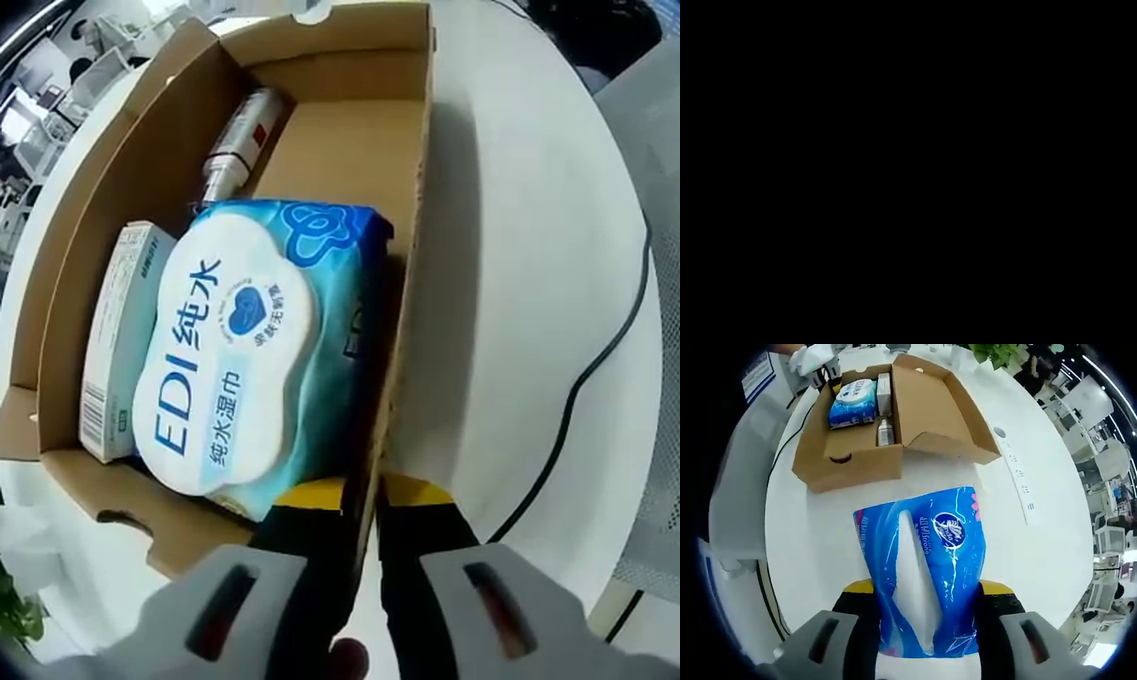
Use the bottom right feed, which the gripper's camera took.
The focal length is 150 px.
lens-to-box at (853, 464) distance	16 centimetres.
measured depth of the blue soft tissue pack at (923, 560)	8 centimetres.
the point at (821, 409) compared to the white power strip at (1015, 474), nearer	The point at (821, 409).
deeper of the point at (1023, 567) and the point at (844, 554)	The point at (1023, 567).
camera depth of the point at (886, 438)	21 centimetres.
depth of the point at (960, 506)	9 centimetres.
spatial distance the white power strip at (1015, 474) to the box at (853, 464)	33 centimetres.
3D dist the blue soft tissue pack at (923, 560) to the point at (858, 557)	16 centimetres.
